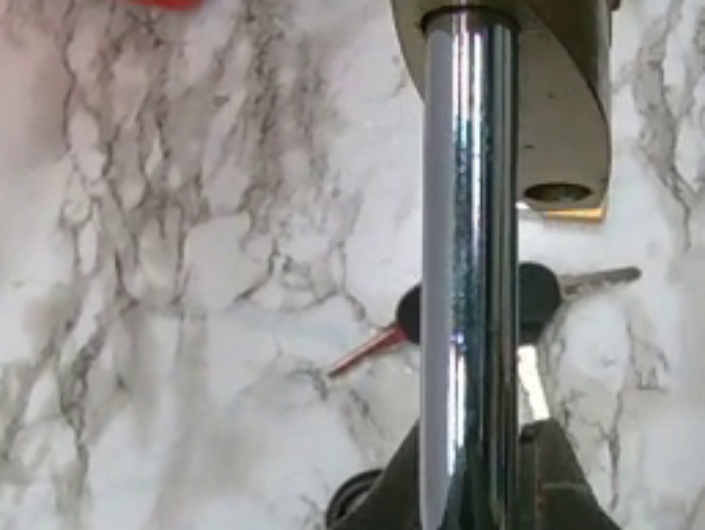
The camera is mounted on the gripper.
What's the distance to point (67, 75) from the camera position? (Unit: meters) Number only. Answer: 0.521
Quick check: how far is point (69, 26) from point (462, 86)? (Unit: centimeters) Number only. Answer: 47.3
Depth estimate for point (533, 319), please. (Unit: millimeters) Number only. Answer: 427
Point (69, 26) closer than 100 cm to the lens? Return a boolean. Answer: true
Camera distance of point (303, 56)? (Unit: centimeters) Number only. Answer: 49.9
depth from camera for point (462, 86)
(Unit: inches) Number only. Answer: 3.4
